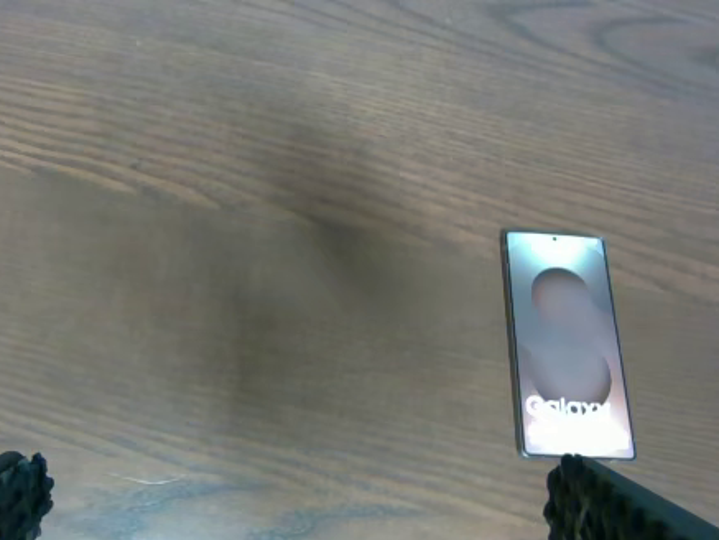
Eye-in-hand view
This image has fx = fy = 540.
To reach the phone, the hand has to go right.
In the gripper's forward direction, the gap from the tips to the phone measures 25 centimetres.
